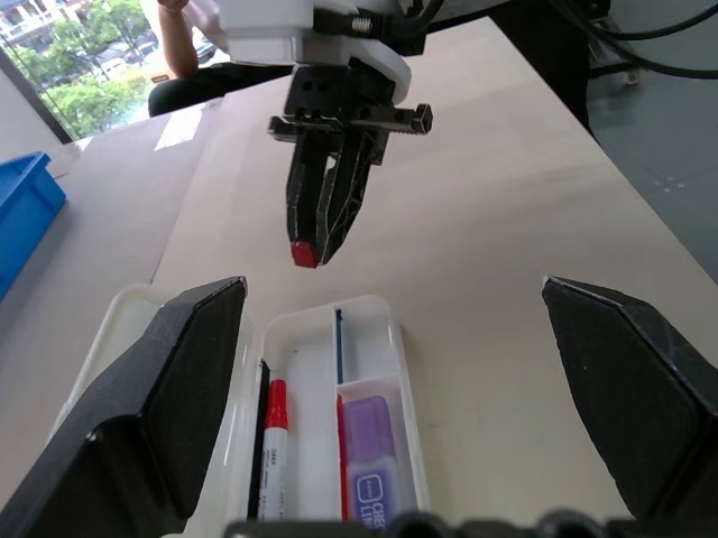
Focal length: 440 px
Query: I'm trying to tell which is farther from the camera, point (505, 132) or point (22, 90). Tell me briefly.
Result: Farther: point (22, 90)
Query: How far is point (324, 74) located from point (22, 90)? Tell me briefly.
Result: Just about 129.9 cm.
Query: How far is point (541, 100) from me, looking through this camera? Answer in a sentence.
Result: It's roughly 41.9 cm from the lens.
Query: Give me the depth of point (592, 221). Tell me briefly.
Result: Roughly 29.5 cm from the viewpoint.
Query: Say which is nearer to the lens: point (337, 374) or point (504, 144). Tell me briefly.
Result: Closer: point (337, 374)
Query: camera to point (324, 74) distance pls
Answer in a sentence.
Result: I'd estimate 20.4 cm.
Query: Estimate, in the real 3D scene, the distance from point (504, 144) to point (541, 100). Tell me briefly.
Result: Approximately 7.8 cm.
